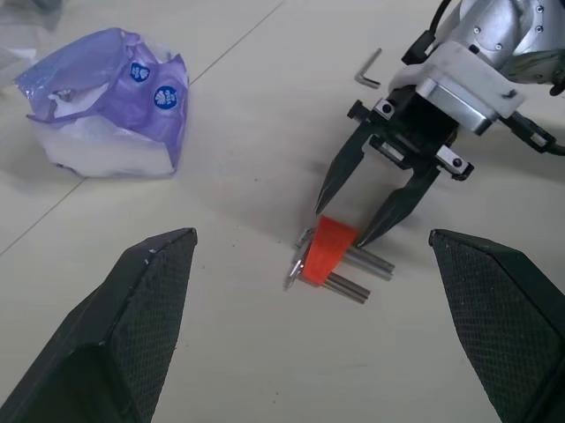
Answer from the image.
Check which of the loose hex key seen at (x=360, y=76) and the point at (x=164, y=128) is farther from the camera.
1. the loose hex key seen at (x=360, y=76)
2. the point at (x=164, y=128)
1.
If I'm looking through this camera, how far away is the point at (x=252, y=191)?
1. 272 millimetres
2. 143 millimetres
1.
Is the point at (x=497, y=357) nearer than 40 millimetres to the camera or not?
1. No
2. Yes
1.
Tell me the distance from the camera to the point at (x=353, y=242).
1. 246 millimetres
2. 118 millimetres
1.
